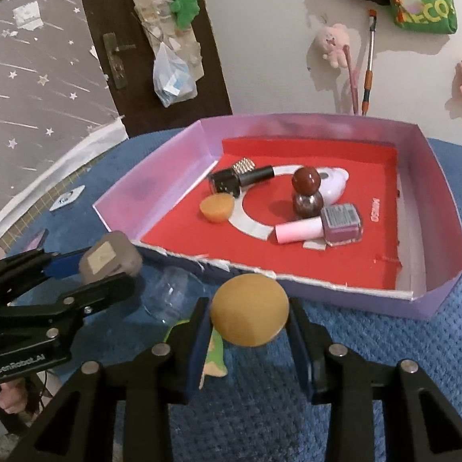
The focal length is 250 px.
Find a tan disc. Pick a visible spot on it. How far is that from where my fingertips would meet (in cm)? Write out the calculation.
Where the fingertips would meet: at (249, 309), depth ≈ 12.9 cm
Tan disc: at (250, 306), depth ≈ 10.8 cm
Forward = object depth - fingertip depth = 10.8 - 12.9 = -2.1 cm
Right of the fingertips ≈ 0.0 cm
Down from the fingertips ≈ -0.7 cm
Total distance = sqrt(forward^2 + right^2 + down^2) = sqrt((-2.1)^2 + 0.0^2 + (-0.7)^2) = 2.2 cm
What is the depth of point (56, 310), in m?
0.097
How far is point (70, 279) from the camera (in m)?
0.255
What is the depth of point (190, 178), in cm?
35.0
